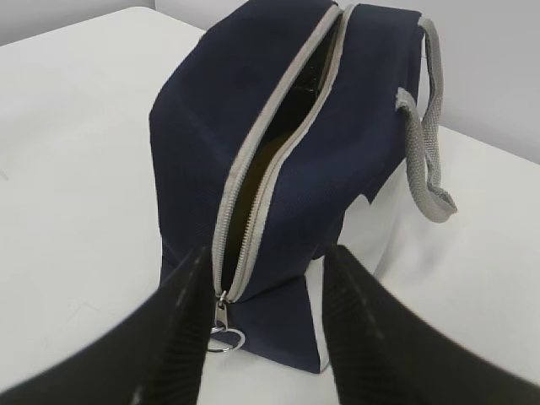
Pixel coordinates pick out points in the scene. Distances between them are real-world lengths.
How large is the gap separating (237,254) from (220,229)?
1.9cm

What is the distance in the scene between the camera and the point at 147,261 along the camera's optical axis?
0.376 metres

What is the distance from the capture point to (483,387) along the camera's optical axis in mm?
58

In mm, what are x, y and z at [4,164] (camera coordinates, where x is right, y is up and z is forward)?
(-299, 24, 467)

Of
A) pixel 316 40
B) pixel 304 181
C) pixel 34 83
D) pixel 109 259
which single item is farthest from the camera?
pixel 34 83

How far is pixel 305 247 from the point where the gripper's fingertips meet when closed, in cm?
10.2

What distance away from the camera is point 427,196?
0.257 m

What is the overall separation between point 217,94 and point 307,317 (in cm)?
15.6

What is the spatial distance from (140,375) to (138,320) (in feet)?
0.063

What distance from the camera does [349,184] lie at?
0.202 m

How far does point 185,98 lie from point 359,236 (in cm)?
15.3

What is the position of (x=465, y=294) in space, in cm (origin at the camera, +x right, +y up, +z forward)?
(16.8, -9.5, 36.3)

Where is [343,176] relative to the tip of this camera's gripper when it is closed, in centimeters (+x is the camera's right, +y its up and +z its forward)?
(3.6, 3.0, 8.0)

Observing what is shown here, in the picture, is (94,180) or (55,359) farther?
(94,180)

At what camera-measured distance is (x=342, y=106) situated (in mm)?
232

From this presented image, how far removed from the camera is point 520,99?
506mm

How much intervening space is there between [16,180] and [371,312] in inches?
18.55

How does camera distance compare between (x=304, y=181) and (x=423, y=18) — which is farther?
(x=423, y=18)

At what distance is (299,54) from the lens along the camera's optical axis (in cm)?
25.7

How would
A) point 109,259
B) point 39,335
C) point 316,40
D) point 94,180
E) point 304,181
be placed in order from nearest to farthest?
point 304,181
point 316,40
point 39,335
point 109,259
point 94,180

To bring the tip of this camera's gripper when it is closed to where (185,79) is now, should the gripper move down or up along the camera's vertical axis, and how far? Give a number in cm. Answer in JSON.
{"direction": "up", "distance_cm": 8.1}

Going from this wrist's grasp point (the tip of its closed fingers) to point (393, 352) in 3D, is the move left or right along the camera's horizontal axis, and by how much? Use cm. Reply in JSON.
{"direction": "right", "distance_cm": 2.1}

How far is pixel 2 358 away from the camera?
0.307 m

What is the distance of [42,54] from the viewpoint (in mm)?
682

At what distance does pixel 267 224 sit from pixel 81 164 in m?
0.349

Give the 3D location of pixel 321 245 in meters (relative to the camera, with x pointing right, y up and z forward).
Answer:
(0.029, -0.034, 0.238)
